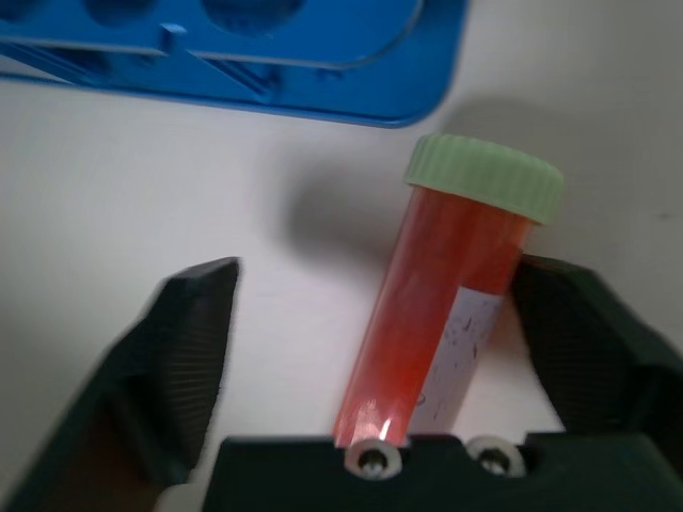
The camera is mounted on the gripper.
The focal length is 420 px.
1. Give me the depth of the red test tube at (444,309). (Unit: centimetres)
The camera is 9.3 cm from the red test tube at (444,309).
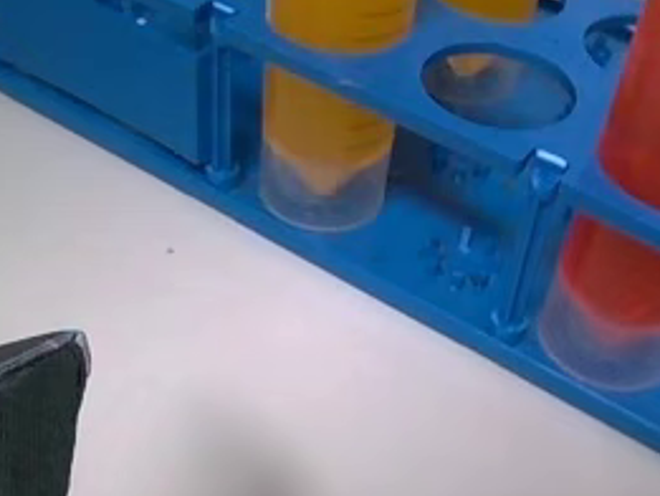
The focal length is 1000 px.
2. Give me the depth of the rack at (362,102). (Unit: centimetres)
The camera is 18.7 cm from the rack at (362,102).
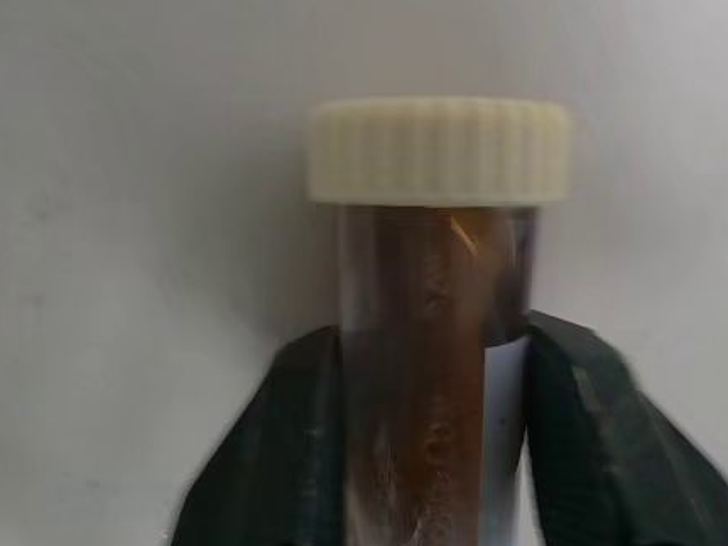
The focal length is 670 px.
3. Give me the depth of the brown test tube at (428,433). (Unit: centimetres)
The camera is 8.3 cm from the brown test tube at (428,433).
